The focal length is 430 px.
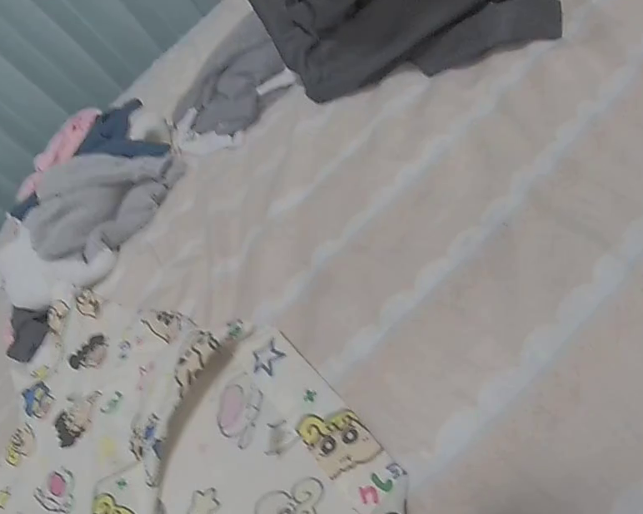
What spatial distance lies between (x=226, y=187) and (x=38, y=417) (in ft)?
0.988

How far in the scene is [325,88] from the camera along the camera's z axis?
1.488 feet

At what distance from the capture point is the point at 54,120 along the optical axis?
1288mm

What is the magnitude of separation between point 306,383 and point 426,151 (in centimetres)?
19.6

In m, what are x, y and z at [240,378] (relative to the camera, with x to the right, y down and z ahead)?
(-0.051, 0.077, 0.269)

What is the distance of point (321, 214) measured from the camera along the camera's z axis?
0.345 meters

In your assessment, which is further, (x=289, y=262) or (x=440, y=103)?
(x=440, y=103)

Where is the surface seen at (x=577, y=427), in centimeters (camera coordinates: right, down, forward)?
(11.3, 6.4, 16.9)

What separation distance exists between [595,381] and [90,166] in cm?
53.3

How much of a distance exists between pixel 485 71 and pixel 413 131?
0.090 m

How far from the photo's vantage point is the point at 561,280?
0.220m

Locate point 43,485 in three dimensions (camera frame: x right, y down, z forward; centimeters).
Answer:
(-23.5, 18.6, 28.1)

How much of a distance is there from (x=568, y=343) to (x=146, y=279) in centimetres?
36.0

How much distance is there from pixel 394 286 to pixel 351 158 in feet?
0.490

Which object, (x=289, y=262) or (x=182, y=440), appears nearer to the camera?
(x=182, y=440)

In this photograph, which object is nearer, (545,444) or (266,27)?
(545,444)

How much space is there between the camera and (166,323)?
0.326 meters

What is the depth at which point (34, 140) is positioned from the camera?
126.1cm

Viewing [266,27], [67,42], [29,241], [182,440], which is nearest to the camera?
[182,440]

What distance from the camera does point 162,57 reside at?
1.184 m

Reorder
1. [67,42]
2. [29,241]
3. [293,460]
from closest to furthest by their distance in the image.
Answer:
[293,460], [29,241], [67,42]

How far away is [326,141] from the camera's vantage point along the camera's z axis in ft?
1.349

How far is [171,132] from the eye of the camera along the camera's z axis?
60.3 centimetres
